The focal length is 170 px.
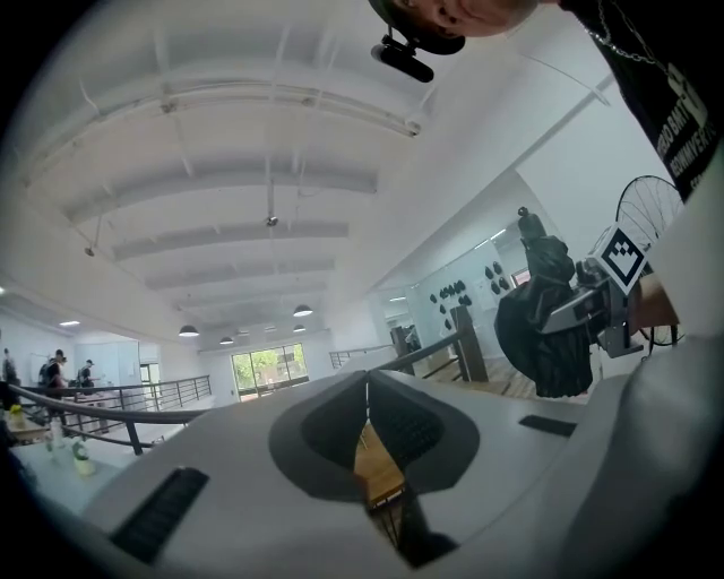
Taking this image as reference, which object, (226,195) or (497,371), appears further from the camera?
(497,371)

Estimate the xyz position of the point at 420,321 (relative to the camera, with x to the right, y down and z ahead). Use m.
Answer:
(1.542, 0.896, 4.486)

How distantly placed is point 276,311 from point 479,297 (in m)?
6.525

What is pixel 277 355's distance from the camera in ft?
19.682

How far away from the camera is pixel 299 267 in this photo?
455.7 centimetres

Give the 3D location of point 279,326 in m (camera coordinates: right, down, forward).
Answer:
(-3.227, 1.442, 6.129)

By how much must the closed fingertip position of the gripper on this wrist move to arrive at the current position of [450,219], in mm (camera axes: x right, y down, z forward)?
(911, -784, 1510)

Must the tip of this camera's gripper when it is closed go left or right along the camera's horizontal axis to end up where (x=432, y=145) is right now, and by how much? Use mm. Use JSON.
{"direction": "right", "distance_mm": 776}

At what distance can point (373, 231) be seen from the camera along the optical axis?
9.510ft

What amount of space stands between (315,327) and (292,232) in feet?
13.955

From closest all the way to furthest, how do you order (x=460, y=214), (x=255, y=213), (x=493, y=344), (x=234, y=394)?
1. (x=460, y=214)
2. (x=255, y=213)
3. (x=493, y=344)
4. (x=234, y=394)

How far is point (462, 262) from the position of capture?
3.419m

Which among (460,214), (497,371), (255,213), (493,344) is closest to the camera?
(460,214)

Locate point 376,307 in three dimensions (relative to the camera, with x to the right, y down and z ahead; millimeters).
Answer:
(301, 437, 4093)

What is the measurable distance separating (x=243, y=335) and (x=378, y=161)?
22.817 feet

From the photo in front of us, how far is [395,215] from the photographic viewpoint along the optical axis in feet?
7.657

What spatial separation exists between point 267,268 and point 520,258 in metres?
7.879

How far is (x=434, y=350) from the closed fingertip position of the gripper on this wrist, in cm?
151.1

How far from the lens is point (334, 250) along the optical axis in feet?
14.808

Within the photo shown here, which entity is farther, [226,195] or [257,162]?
[226,195]

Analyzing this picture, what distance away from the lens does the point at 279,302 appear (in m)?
5.771

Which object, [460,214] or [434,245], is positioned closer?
[460,214]

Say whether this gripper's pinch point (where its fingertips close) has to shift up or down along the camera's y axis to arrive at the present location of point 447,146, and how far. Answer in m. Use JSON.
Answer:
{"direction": "up", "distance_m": 1.551}

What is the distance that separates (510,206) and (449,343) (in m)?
1.919

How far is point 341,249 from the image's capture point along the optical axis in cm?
437.2

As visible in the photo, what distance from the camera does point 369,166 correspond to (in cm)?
230.4

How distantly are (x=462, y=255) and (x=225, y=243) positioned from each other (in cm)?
488.4
